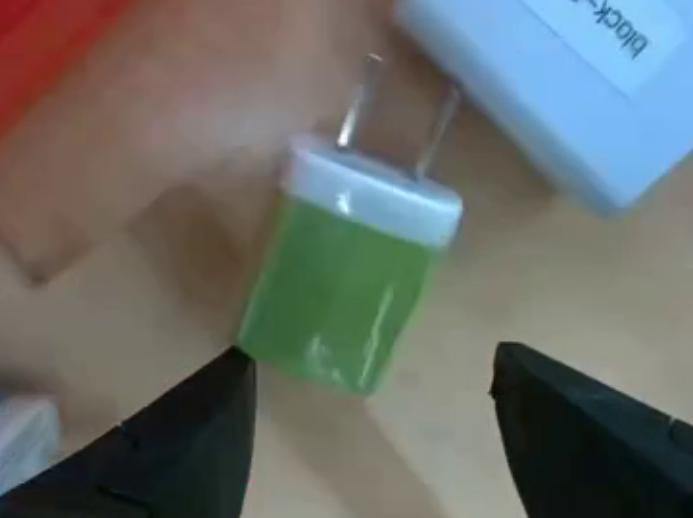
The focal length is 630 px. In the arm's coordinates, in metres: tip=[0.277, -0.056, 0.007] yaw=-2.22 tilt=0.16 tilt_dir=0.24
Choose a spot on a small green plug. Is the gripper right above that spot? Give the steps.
Small green plug: at (361, 277)
Spot straight below the gripper: (392, 364)
Offset right in the picture ≈ -0.005 m
Offset up in the picture ≈ 0.017 m
Picture right, in the arm's axes = (cos(yaw), sin(yaw)) = (cos(-2.22), sin(-2.22)) = (-0.605, -0.797)
Picture up, in the arm's axes = (-sin(yaw), cos(yaw)) = (0.797, -0.605)
Move = offset right × picture right + offset up × picture up = -0.005 × (-0.605, -0.797) + 0.017 × (0.797, -0.605) = (0.017, -0.006) m
Goal = tip + move = (0.277, -0.056) + (0.017, -0.006) = (0.294, -0.062) m
Length of the move = √(0.017² + (-0.006)²) = 0.018 m
Lined up (within 0.02 m)? 0.018 < 0.02, so yes
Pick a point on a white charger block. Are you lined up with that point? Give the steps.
White charger block: at (592, 47)
Spot straight below the gripper: (392, 364)
Offset right in the picture ≈ 0.028 m
Offset up in the picture ≈ 0.055 m
Picture right, in the arm's axes = (cos(yaw), sin(yaw)) = (cos(-2.22), sin(-2.22)) = (-0.605, -0.797)
Picture up, in the arm's axes = (-sin(yaw), cos(yaw)) = (0.797, -0.605)
Move = offset right × picture right + offset up × picture up = 0.028 × (-0.605, -0.797) + 0.055 × (0.797, -0.605) = (0.027, -0.056) m
Goal = tip + move = (0.277, -0.056) + (0.027, -0.056) = (0.304, -0.112) m
Length of the move = √(0.027² + (-0.056)²) = 0.062 m
Lined up (within 0.02 m)? 0.062 ≥ 0.02, so no
